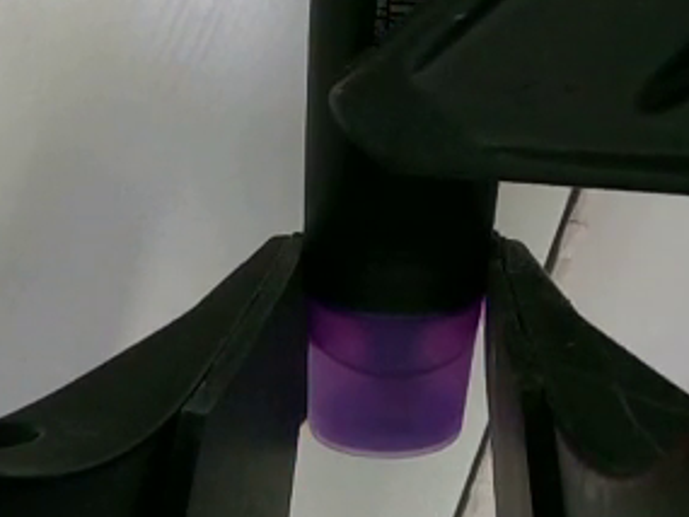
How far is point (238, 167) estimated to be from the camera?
12.05 inches

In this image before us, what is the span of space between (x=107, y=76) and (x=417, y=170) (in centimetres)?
18.0

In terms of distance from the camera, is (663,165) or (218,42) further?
(218,42)

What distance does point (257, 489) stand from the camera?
119 millimetres

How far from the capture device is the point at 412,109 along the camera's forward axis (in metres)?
0.116

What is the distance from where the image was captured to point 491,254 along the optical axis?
13.8 centimetres

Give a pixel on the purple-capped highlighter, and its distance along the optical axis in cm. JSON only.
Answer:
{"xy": [383, 228], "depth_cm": 13.1}

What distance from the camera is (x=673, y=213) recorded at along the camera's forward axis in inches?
16.63

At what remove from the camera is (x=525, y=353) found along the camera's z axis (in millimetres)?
98

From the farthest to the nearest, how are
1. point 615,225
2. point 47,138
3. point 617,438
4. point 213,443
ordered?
point 615,225, point 47,138, point 213,443, point 617,438

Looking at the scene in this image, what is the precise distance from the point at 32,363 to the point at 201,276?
0.182 feet

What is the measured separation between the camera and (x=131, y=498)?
0.073 meters

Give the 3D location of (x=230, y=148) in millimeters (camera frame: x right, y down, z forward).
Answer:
(-35, -35, 303)

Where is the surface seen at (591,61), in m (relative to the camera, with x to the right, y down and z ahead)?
(0.028, -0.022, 0.103)

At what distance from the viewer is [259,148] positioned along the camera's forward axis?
12.11 inches

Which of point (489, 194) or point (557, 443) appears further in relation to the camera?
point (489, 194)

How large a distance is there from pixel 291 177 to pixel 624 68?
0.220m
